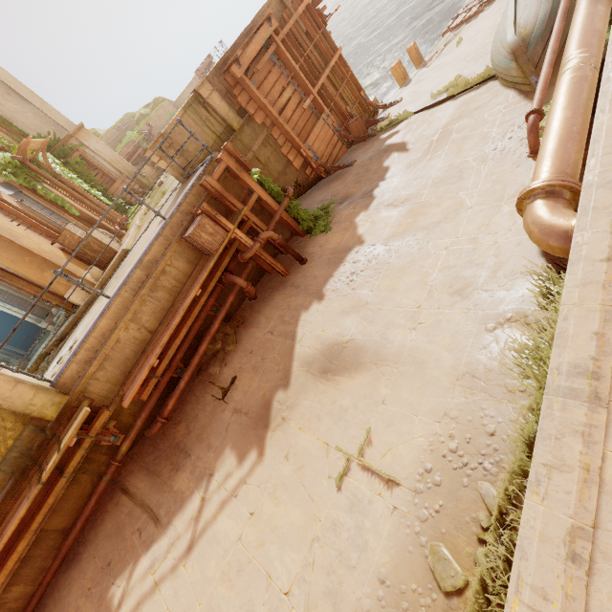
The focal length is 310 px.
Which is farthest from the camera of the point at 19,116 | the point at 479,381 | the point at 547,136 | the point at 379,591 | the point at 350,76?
the point at 19,116

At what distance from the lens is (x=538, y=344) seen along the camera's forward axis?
314 cm

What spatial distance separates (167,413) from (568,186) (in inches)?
299

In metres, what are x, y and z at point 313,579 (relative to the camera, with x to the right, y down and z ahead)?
(0.08, 3.09, 3.45)

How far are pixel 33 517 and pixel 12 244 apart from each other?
21.9ft

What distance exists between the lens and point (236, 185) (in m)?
7.59

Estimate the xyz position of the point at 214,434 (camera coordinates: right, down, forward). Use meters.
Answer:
(-1.76, 2.48, 5.89)

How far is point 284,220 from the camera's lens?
8.23 metres

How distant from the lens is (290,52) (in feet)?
34.5

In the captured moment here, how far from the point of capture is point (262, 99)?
9625 millimetres

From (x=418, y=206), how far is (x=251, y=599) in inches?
291

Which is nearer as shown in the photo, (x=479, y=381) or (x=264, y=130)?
(x=479, y=381)

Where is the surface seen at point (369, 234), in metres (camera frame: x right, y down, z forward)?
(1.51, -1.69, 7.24)

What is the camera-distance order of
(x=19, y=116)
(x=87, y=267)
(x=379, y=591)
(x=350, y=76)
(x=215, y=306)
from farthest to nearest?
(x=19, y=116)
(x=350, y=76)
(x=87, y=267)
(x=215, y=306)
(x=379, y=591)

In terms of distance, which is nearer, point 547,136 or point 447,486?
point 447,486

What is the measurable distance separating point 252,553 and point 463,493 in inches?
112

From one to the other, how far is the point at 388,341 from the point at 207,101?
28.8ft

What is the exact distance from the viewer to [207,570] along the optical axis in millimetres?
4227

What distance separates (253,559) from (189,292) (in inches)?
187

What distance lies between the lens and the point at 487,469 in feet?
9.95

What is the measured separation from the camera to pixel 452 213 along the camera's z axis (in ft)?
20.2

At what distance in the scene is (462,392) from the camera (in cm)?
371

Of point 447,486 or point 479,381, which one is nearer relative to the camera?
point 447,486
